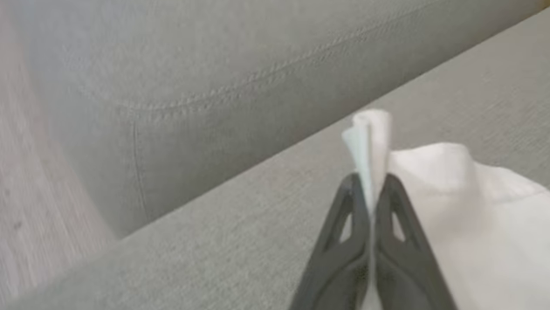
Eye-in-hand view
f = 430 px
<question>checking depth order, the surface at (388,71) or the surface at (482,70) nearer the camera?</question>
<answer>surface at (482,70)</answer>
<question>which one is more distant the surface at (209,98) or the surface at (260,309)</question>
<answer>surface at (209,98)</answer>
<question>Find the real distance, not the image one, between the surface at (209,98) and the surface at (235,286). In cm, please. Digits only.</question>
<answer>19.0</answer>
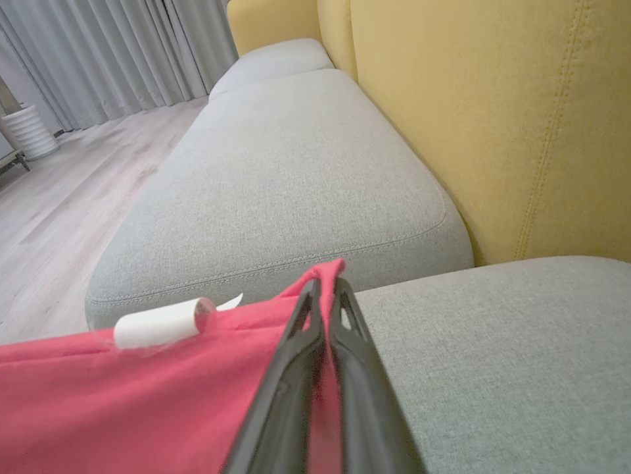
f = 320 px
<question>checking depth order, the surface at (59,151) or the surface at (543,93) nearer the camera?</question>
<answer>surface at (543,93)</answer>
<question>which one is more distant the surface at (88,197) or the surface at (451,118)</question>
<answer>surface at (88,197)</answer>
<question>Find the real distance, not the image one, between the surface at (543,93) and the surface at (451,118). In cm, please. Digits only.</question>
<answer>17.1</answer>
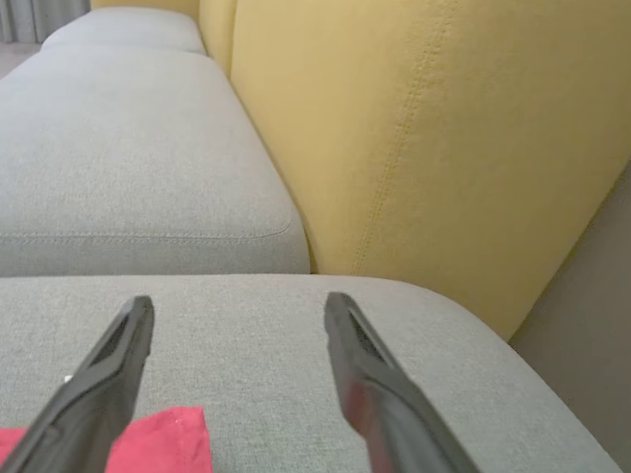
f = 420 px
<question>checking depth order, the yellow backrest seen at (438,102) or the surface at (618,197) nearer the camera?</question>
<answer>yellow backrest seen at (438,102)</answer>
<question>which one is more distant the surface at (593,180) or the surface at (79,393)</question>
<answer>surface at (593,180)</answer>
<question>Find the real distance, not the image one, between the surface at (366,405) and the surface at (79,393). In cm, please. Digits only.</question>
<answer>5.4</answer>
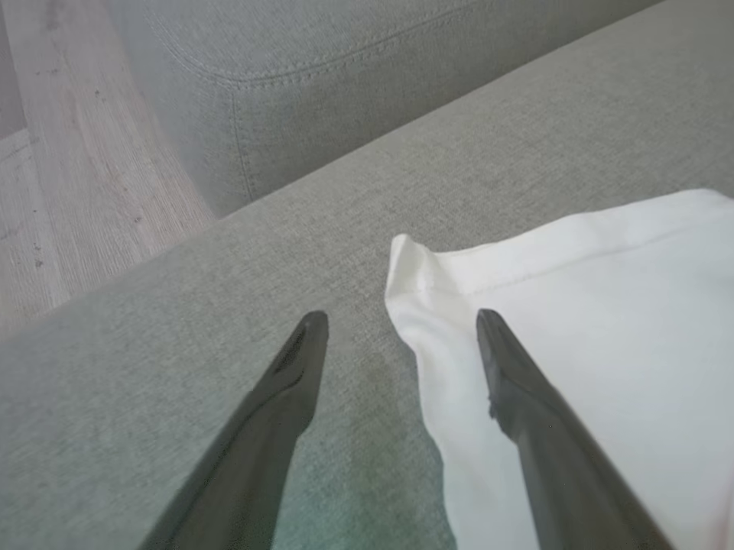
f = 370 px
<question>checking depth order, the white sleeve seen at (637,344) or the surface at (215,363) nearer the camera?</question>
<answer>white sleeve seen at (637,344)</answer>
<question>which one is more distant the surface at (483,315) or the surface at (72,466)</question>
<answer>surface at (72,466)</answer>
<question>Find the real distance, not the image one, between the surface at (627,116) and the white sleeve seen at (637,344). In cm, please. Digits only.</question>
<answer>12.3</answer>
